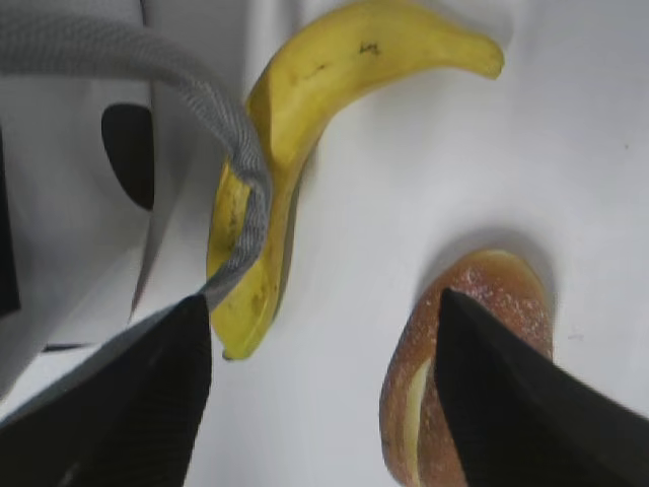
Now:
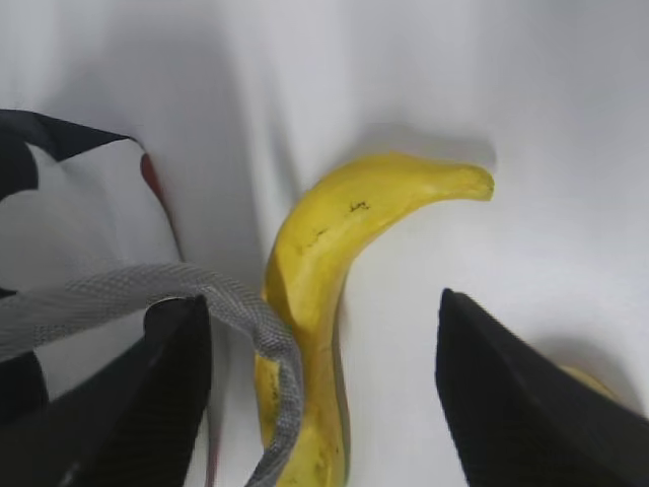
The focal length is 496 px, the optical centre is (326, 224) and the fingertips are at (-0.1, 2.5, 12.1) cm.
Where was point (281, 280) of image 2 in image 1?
[268, 106]
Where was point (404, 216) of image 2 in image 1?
[408, 74]
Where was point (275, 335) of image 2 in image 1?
[253, 160]
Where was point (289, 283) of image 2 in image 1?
[275, 112]
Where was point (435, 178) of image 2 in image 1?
[452, 40]
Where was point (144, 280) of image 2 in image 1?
[145, 48]
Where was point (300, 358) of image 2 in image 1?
[271, 189]
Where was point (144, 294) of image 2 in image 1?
[145, 62]
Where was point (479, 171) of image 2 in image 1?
[494, 45]
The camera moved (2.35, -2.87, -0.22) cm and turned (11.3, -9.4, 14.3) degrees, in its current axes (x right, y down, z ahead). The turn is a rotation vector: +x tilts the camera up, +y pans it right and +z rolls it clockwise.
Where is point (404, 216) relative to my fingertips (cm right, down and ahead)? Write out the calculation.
Same point in image 1: (408, 74)
Lens distortion: small
Without the rotation = (408, 74) rotated by (-11.3, 9.4, -14.3) degrees = (461, 147)
Parallax in y = 147 - 216 = -69 px
Pixels from centre = 147 - 224 = -77 px
Depth = (focal length * move down - pixels from centre * move ahead) / parallax = (496 * (-2.87) - (-77) * (-0.22)) / (-69) = (-1423.52 - 16.94) / (-69) = -1440.46 / (-69) = 20.9 cm
Right of the camera = (x - centre x) * depth / focal length = (404 - 326) * 20.9 / 496 = 3.3 cm
Down from the camera = (y - centre y) * depth / focal length = (216 - 224) * 20.9 / 496 = -0.3 cm
Offset = (right, down, depth) - fingertips = (3.3, -0.3, 20.9) - (-0.1, 2.5, 12.1) = (3.4, -2.8, 8.8) cm
Between the fingers? no
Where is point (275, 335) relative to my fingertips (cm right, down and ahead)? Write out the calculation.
Same point in image 1: (253, 160)
Lens distortion: small
Without the rotation = (253, 160) rotated by (-11.3, 9.4, -14.3) degrees = (333, 267)
Parallax in y = 267 - 335 = -68 px
Pixels from centre = 267 - 224 = 43 px
Depth = (focal length * move down - pixels from centre * move ahead) / parallax = (496 * (-2.87) - 43 * (-0.22)) / (-68) = (-1423.52 - (-9.46)) / (-68) = -1414.06 / (-68) = 20.8 cm
Right of the camera = (x - centre x) * depth / focal length = (275 - 326) * 20.8 / 496 = -2.1 cm
Down from the camera = (y - centre y) * depth / focal length = (335 - 224) * 20.8 / 496 = 4.7 cm
Offset = (right, down, depth) - fingertips = (-2.1, 4.7, 20.8) - (-0.1, 2.5, 12.1) = (-2.0, 2.2, 8.7) cm
Between the fingers? no
